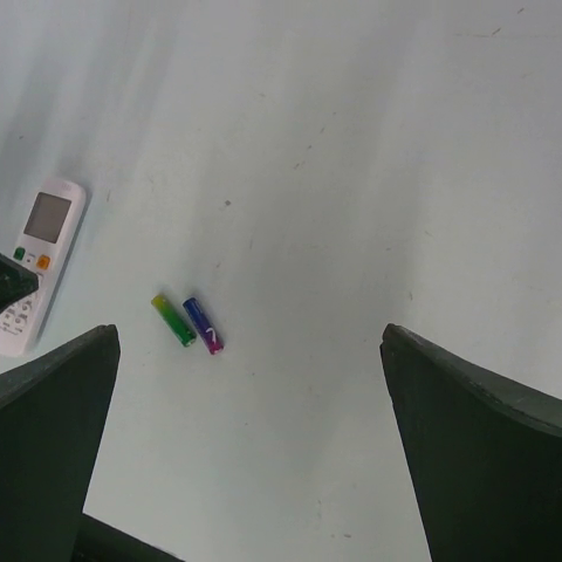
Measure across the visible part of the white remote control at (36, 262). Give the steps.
Actual size ≈ 14.5 cm
Edges: (4, 354), (66, 180)
Size in the image = √((66 − 4)² + (354 − 180)²) = 185 px
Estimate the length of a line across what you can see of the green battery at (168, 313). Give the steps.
Actual size ≈ 4.3 cm
Edges: (156, 297), (191, 343)
Size in the image = √((191 − 156)² + (343 − 297)²) = 58 px
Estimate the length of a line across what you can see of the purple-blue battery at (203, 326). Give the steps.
Actual size ≈ 4.4 cm
Edges: (187, 299), (219, 352)
Size in the image = √((219 − 187)² + (352 − 299)²) = 62 px
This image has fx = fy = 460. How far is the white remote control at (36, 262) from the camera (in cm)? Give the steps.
Depth = focal length × actual size / size in the image = 460 × 14.5 / 185 = 36.1 cm
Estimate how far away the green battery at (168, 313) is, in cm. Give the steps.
Depth = focal length × actual size / size in the image = 460 × 4.3 / 58 = 34.1 cm
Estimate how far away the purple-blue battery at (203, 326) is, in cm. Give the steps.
Depth = focal length × actual size / size in the image = 460 × 4.4 / 62 = 32.6 cm
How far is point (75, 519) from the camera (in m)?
0.12
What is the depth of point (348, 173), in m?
0.31
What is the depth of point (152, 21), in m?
0.39
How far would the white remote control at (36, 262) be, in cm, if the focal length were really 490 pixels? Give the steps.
Depth = focal length × actual size / size in the image = 490 × 14.5 / 185 = 38.4 cm
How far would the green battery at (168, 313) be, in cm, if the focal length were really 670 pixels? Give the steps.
Depth = focal length × actual size / size in the image = 670 × 4.3 / 58 = 49.7 cm
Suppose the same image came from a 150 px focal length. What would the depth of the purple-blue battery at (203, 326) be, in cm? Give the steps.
Depth = focal length × actual size / size in the image = 150 × 4.4 / 62 = 10.6 cm
